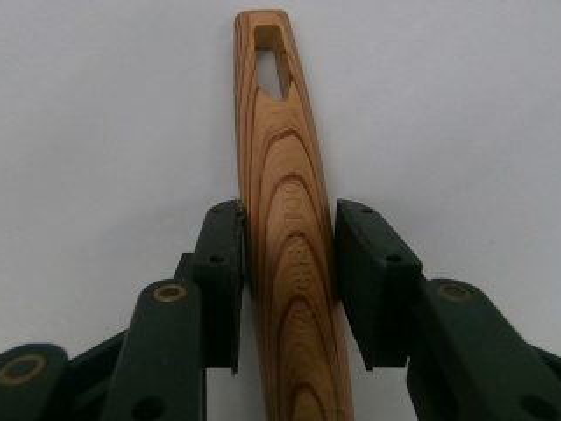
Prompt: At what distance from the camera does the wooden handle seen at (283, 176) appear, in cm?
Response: 8.9cm.

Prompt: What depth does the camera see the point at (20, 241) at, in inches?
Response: 4.2in.

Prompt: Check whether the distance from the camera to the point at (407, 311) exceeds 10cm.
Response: No.

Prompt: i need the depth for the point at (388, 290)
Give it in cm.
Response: 7.2cm.

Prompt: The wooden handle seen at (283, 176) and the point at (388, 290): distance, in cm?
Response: 3.5cm.

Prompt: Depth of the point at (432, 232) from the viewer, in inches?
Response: 4.4in.

